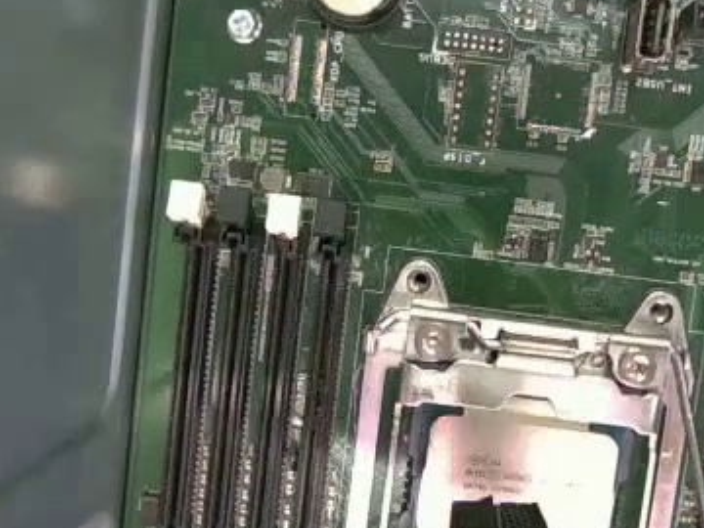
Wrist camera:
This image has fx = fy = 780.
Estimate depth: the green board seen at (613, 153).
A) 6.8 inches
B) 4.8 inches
A
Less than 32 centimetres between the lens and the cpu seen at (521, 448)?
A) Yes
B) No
A
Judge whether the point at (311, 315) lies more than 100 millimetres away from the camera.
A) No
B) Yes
B
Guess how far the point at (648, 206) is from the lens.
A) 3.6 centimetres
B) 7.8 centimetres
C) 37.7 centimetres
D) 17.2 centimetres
D
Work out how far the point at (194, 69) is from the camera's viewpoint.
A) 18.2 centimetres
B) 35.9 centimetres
A
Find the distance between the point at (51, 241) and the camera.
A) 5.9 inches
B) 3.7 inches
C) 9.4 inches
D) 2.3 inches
A
